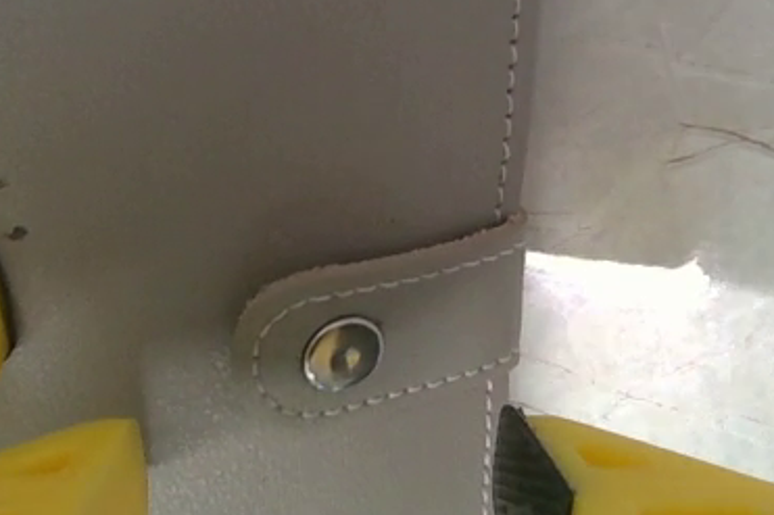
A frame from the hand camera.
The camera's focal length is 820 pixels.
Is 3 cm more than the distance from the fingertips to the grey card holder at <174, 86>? no
